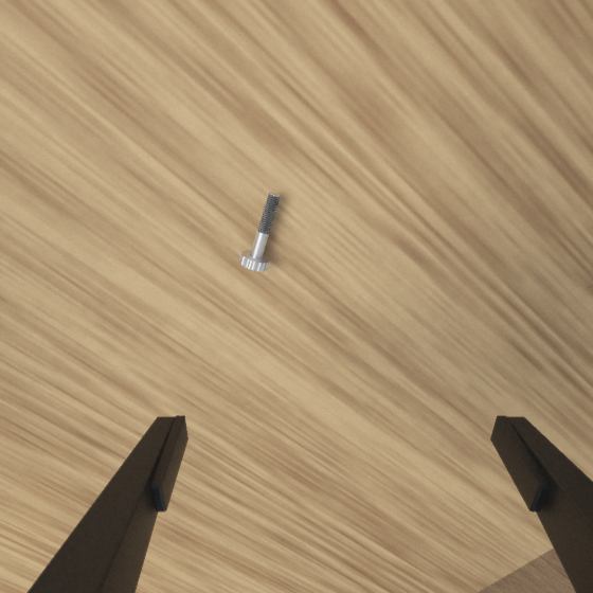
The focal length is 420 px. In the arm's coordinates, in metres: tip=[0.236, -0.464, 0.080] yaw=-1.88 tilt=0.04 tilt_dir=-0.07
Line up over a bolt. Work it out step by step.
Bolt: at (256, 252)
Where the gripper would land: (321, 273)
Error right in the image ≈ -0.026 m
Error up in the image ≈ 0.012 m
Image right, in the arm's axes = (cos(yaw), sin(yaw)) = (cos(-1.88), sin(-1.88)) = (-0.304, -0.953)
Image up, in the arm's axes = (-sin(yaw), cos(yaw)) = (0.953, -0.304)
Move = error right × image right + error up × image up = -0.026 × (-0.304, -0.953) + 0.012 × (0.953, -0.304) = (0.019, 0.021) m
New position = tip + move = (0.236, -0.464) + (0.019, 0.021) = (0.255, -0.443) m
Length of the move = √(0.019² + 0.021²) = 0.028 m
Lined up to begin with (within 0.02 m)? 0.028 ≥ 0.02, so no
